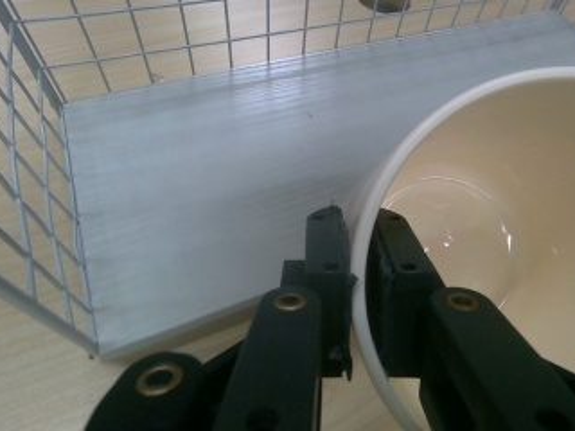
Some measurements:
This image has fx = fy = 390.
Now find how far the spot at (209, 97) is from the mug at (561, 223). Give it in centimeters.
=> 19.9
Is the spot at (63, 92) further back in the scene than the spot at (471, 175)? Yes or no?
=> yes
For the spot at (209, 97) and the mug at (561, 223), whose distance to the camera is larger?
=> spot at (209, 97)
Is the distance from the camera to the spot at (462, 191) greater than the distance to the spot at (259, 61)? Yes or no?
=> no
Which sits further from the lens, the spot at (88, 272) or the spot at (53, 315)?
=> spot at (88, 272)
